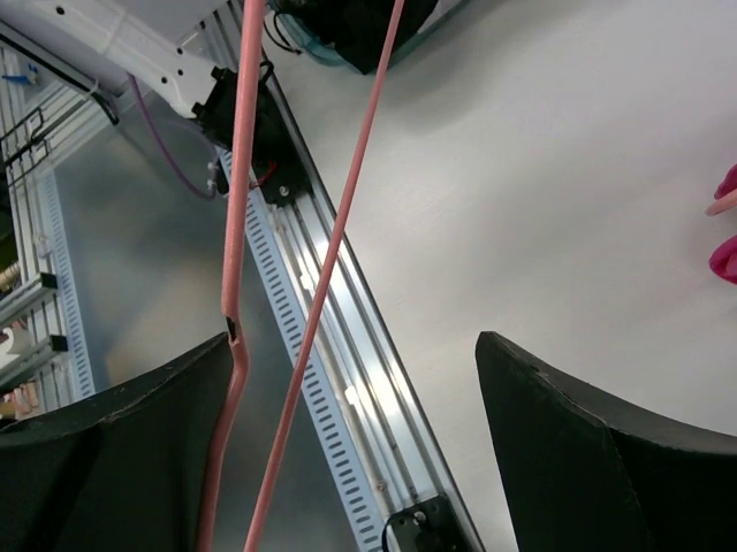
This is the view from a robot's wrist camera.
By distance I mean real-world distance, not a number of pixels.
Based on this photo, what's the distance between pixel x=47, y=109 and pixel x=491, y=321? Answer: 0.952m
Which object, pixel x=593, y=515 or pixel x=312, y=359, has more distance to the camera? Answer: Pixel x=312, y=359
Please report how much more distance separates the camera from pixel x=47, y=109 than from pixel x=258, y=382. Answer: 0.302m
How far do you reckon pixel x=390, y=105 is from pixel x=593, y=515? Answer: 0.587m
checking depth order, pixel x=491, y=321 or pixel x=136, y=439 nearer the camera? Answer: Pixel x=136, y=439
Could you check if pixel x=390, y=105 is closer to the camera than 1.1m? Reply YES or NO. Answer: YES
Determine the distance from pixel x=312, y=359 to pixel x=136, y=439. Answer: 0.489m
